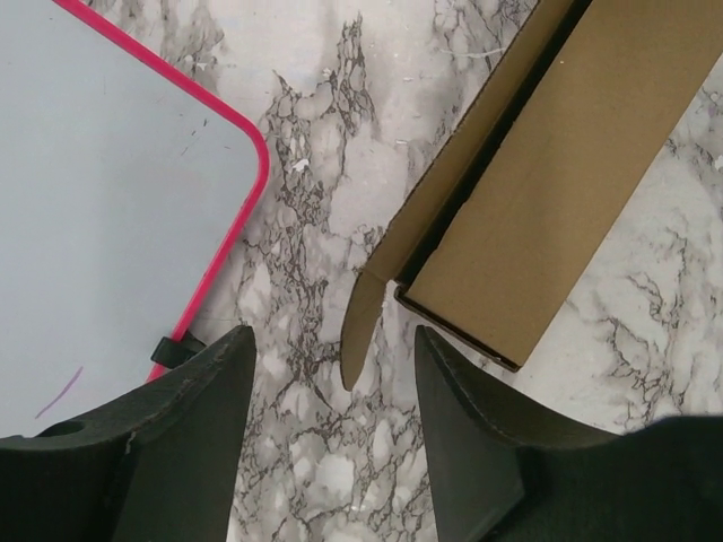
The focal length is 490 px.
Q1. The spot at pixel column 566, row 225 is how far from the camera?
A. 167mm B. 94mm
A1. A.

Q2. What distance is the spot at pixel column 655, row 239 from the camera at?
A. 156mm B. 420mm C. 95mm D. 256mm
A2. D.

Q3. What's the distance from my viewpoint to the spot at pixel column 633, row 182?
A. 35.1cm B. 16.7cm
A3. B.

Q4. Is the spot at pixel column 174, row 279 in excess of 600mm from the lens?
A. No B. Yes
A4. A.

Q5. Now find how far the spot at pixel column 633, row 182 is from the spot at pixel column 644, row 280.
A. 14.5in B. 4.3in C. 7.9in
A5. B.

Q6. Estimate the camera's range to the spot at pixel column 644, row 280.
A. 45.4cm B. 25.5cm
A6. B.

